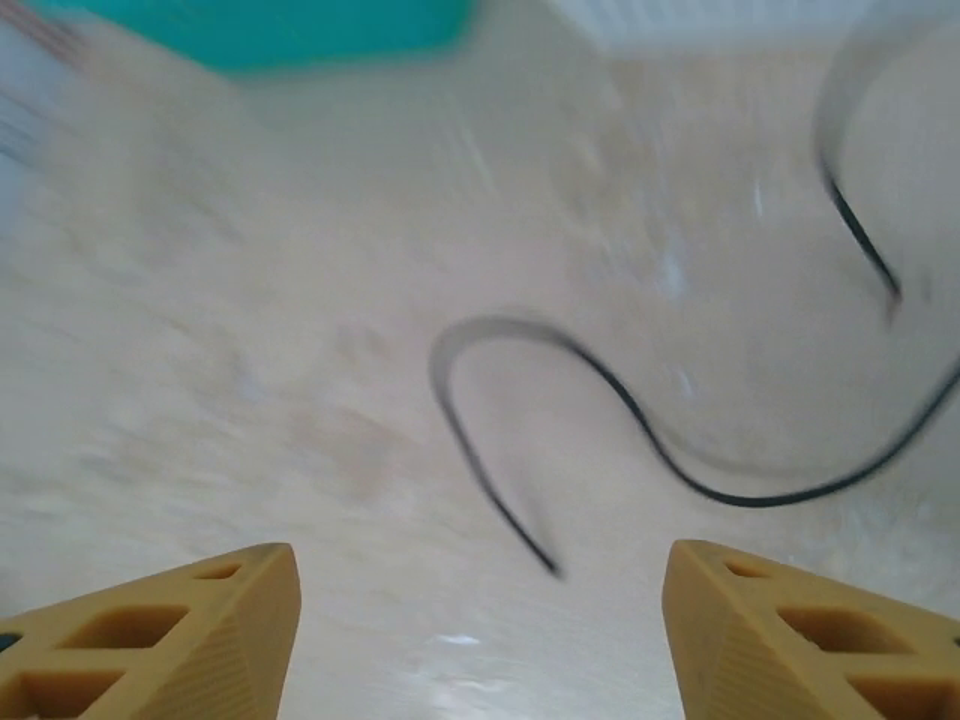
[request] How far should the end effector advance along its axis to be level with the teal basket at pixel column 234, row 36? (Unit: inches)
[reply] 11.6 in.
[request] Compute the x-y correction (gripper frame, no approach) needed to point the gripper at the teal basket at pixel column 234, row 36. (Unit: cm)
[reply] Left: 13.7 cm, then up: 8.4 cm.
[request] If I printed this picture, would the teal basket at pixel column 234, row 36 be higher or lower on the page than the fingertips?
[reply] Higher.
